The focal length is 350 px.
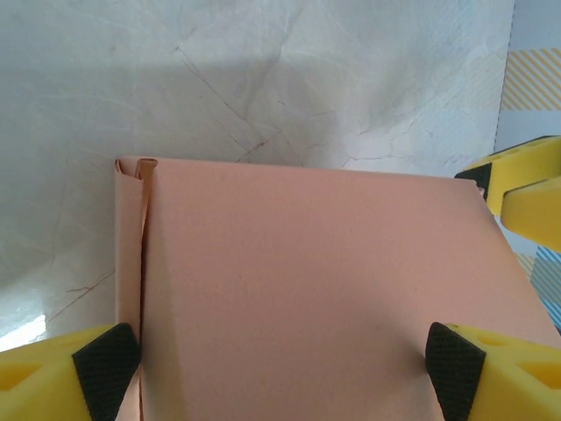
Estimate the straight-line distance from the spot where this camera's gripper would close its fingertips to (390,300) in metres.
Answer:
0.034

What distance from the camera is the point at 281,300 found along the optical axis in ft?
0.272

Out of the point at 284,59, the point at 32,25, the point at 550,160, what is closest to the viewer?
the point at 32,25

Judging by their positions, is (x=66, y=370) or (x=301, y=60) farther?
(x=301, y=60)

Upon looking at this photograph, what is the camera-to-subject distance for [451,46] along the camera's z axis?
31.9cm

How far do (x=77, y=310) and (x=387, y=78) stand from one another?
232mm

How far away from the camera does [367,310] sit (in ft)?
0.302

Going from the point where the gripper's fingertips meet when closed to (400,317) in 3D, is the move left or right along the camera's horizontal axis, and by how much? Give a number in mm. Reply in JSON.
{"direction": "right", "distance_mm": 34}

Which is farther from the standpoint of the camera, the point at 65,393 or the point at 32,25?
the point at 32,25

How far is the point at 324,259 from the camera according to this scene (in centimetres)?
9.4

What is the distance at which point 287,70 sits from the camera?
17.0cm

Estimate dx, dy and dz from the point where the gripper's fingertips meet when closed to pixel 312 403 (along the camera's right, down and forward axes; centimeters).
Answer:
(0.7, 0.6, -2.0)

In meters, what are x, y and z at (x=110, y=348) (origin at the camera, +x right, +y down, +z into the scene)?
(-0.040, 0.033, 0.083)

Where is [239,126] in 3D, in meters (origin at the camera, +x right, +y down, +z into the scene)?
(-0.016, -0.038, 0.155)

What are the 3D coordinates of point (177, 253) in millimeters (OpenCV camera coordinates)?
(-23, 10, 80)

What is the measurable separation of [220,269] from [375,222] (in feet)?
0.183

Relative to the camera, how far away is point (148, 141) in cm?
12.5

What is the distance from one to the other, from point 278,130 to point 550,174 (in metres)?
0.157

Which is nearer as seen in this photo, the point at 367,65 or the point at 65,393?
the point at 65,393

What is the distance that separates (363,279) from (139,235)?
0.062 m

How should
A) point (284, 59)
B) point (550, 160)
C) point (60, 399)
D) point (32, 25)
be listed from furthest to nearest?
point (550, 160) → point (284, 59) → point (32, 25) → point (60, 399)

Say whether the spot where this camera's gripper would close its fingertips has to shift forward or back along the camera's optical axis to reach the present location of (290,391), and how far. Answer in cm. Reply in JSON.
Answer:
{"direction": "back", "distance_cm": 2.0}

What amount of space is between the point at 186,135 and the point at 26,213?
0.060 meters

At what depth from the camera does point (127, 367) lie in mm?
92

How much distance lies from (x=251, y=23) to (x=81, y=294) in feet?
0.418

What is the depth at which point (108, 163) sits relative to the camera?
11.7 cm

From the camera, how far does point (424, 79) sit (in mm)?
288
